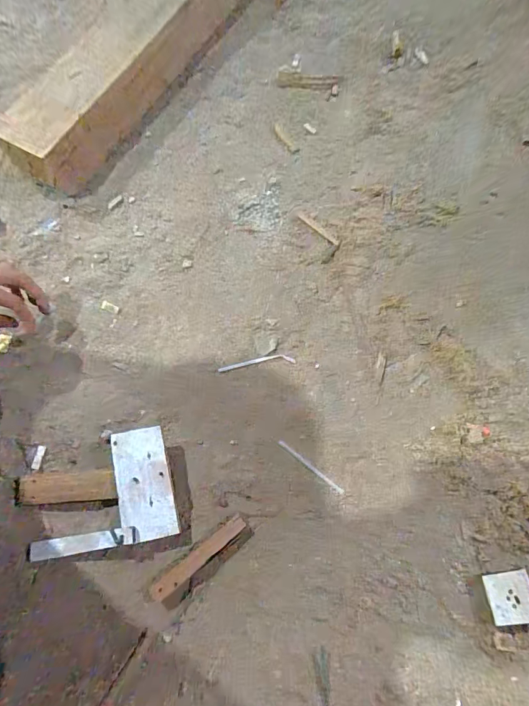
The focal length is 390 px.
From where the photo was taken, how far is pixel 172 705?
37.8 cm

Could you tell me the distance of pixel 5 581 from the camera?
0.440 metres

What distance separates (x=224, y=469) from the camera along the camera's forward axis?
0.470 meters

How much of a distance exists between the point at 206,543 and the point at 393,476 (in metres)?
0.232

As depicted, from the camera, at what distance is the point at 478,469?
432 millimetres

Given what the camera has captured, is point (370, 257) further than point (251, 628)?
Yes

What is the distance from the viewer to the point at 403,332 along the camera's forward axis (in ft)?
1.670

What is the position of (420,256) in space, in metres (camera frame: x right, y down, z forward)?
(0.220, -0.133, 0.548)

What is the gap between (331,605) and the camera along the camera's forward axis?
1.299 ft

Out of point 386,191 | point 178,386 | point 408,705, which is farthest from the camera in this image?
point 386,191

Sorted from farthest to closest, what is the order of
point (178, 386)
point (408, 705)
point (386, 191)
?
point (386, 191) → point (178, 386) → point (408, 705)

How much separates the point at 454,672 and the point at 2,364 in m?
0.654

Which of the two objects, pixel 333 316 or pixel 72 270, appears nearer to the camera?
pixel 333 316

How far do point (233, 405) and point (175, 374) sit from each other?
0.089 metres

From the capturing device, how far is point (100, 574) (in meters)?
0.432

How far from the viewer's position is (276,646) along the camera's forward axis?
1.275 ft

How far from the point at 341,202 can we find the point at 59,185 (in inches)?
16.99

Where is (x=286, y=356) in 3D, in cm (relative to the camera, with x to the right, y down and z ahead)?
(3.0, 0.6, 51.9)

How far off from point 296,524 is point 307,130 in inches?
23.90

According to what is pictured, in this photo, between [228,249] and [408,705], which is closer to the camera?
[408,705]

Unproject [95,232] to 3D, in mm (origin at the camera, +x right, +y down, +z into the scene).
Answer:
(-247, -175, 630)

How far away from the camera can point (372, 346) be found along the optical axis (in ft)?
1.677

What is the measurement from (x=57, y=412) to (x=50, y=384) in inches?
1.60
